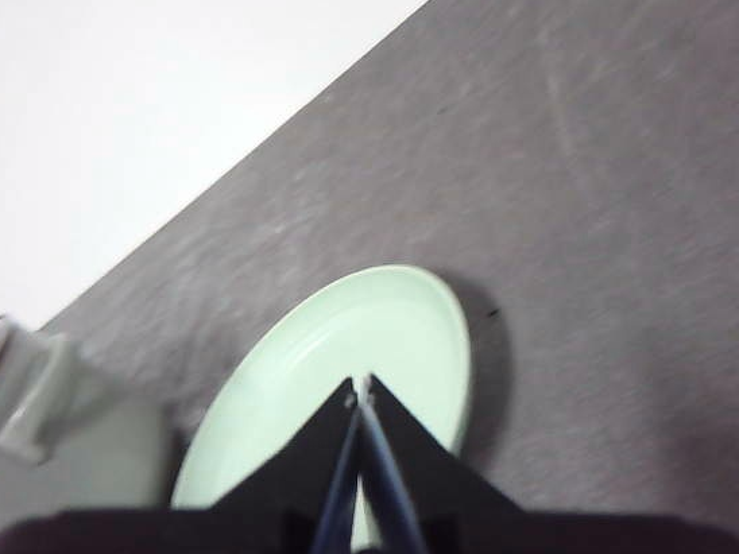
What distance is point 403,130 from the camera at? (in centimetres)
52 centimetres.
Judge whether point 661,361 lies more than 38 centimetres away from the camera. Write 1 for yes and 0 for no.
0
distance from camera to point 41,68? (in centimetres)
74 centimetres.
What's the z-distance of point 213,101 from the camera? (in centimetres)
77 centimetres.
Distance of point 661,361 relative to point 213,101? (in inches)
27 inches.
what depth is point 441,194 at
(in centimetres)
41 centimetres.
